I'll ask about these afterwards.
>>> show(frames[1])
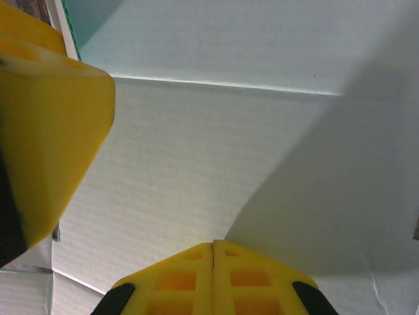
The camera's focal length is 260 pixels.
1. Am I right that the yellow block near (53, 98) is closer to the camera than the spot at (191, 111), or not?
yes
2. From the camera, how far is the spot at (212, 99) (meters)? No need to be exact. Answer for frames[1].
0.09
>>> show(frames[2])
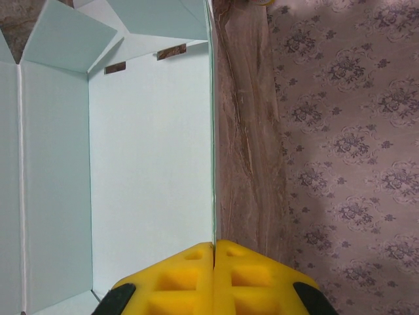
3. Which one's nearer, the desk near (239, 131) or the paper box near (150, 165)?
paper box
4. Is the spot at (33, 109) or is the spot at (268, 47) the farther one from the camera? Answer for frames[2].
spot at (268, 47)
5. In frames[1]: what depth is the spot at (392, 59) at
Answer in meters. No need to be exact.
0.07
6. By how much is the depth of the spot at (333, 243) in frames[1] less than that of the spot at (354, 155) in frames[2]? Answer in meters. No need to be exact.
0.32
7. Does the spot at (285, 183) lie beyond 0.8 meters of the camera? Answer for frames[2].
no
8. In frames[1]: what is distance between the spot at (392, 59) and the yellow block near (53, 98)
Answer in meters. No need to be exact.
0.08
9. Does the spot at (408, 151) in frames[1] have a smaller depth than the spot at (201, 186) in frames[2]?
yes
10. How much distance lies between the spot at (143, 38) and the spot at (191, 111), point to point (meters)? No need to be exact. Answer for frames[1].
0.03
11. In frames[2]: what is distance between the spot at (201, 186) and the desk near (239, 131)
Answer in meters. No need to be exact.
0.19
